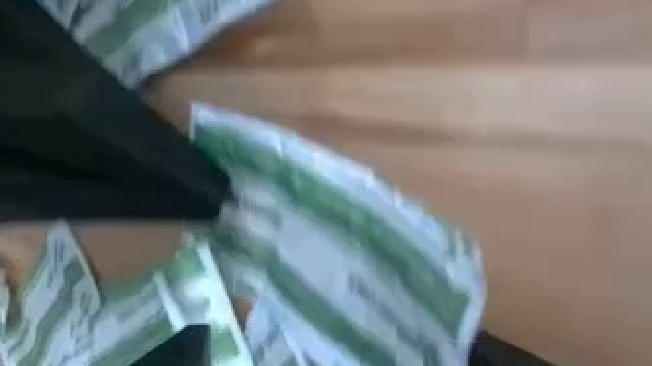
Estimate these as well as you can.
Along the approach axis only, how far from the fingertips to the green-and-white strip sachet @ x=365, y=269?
0.5 inches
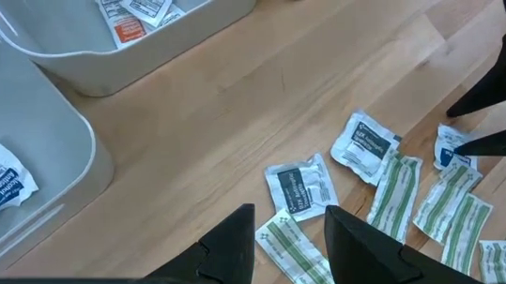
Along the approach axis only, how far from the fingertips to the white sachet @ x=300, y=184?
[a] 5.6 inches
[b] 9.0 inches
[a]
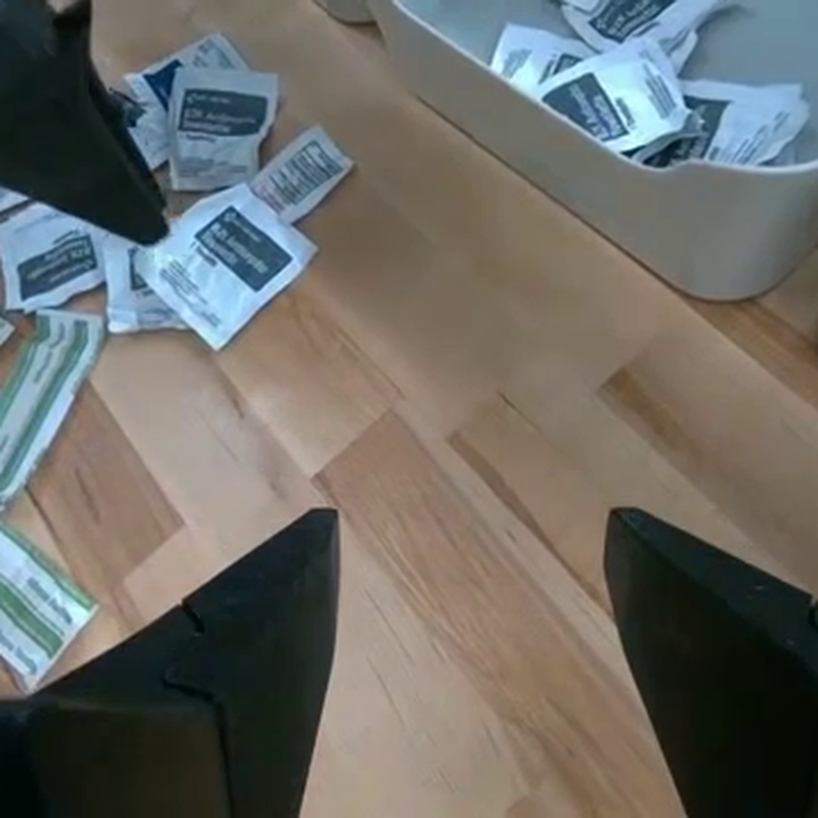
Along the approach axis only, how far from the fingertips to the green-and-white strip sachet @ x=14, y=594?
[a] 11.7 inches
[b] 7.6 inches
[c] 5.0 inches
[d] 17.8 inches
[c]
